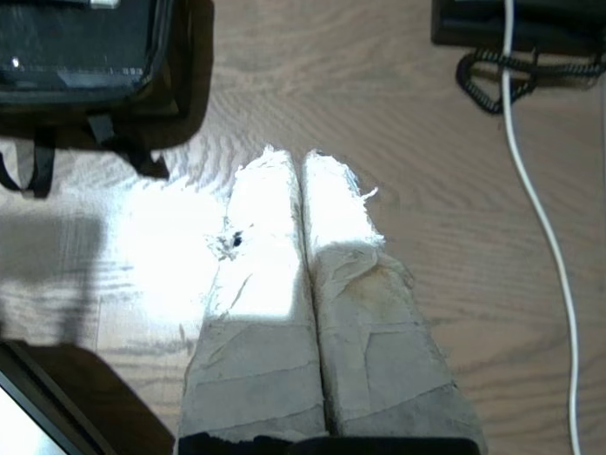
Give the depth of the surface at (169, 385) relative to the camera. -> approx. 663 mm
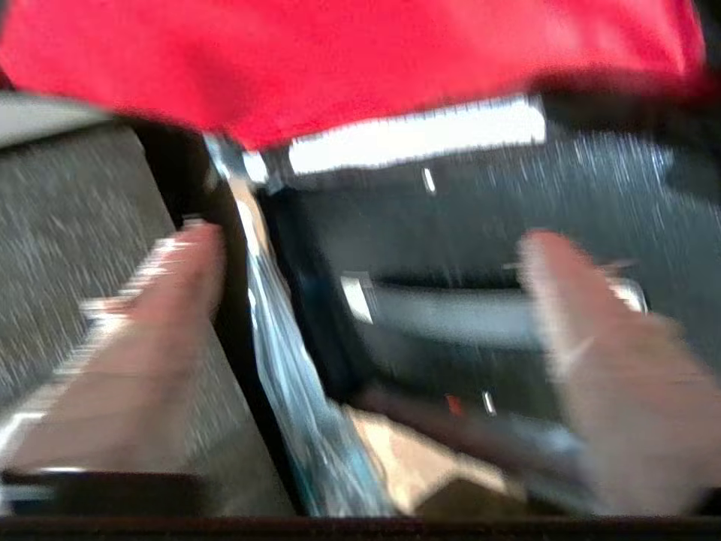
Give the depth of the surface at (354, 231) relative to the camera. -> approx. 343 mm
